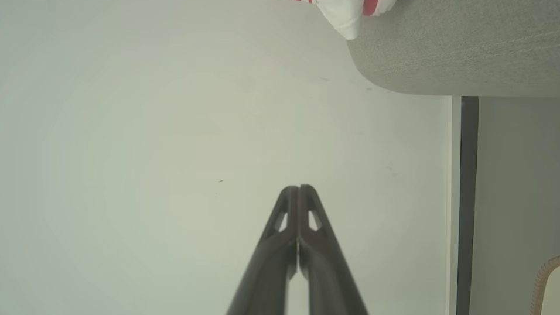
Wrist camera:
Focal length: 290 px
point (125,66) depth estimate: 0.592m
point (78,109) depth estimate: 0.599m
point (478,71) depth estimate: 0.228m
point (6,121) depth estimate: 0.591m
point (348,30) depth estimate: 0.277m
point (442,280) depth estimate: 0.711m
